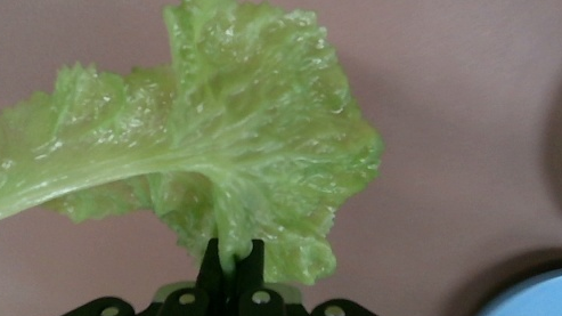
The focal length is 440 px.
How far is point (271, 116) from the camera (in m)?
0.138
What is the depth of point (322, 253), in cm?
16.7
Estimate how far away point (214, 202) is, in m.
0.141
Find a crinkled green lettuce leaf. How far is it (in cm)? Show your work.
Pixel: (242, 140)
Edges: (10, 108), (379, 151)
Apparent span = sqrt((379 - 10)^2 + (151 - 108)^2) = 371 px
True span: about 12.3 cm
Distance from the camera = focal length * true span / apparent span = 440 * 12.3 / 371 = 14.6 cm
